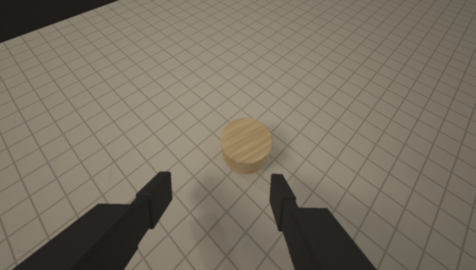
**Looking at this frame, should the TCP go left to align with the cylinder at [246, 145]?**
Nope

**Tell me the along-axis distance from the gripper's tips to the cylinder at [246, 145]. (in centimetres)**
About 2 cm.

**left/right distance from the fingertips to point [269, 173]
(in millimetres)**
It comes to 38 mm to the right.

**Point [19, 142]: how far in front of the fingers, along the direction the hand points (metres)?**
0.05 m or so.

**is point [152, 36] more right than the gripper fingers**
Nope

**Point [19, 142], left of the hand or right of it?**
Point [19, 142]? left.

